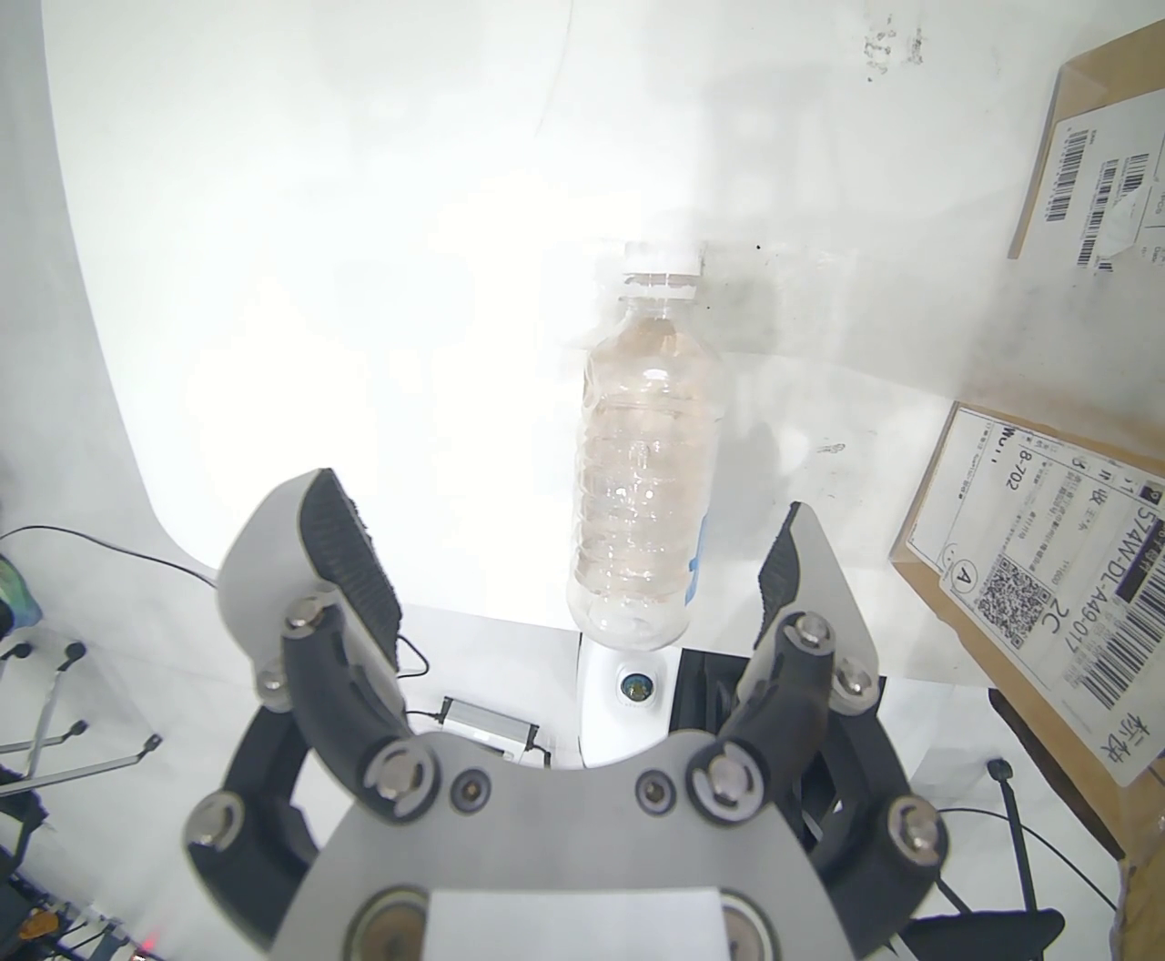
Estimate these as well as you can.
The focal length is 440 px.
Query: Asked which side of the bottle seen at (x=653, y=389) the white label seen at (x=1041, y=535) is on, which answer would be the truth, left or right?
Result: right
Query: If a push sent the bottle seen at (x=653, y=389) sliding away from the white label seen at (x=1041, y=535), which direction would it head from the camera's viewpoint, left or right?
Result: left
